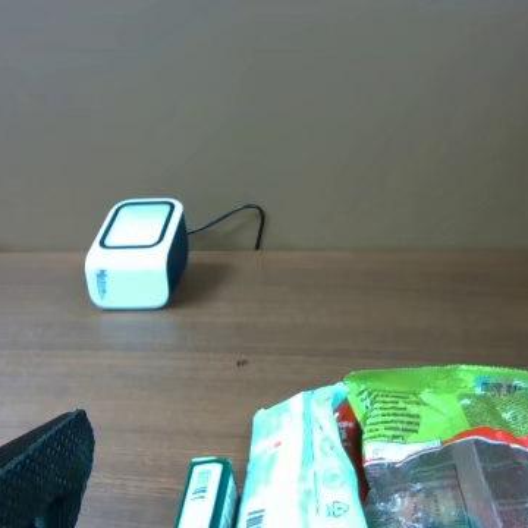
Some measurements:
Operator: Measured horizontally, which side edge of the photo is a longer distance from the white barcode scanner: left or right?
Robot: Right.
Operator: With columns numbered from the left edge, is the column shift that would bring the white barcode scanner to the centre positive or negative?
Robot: Positive.
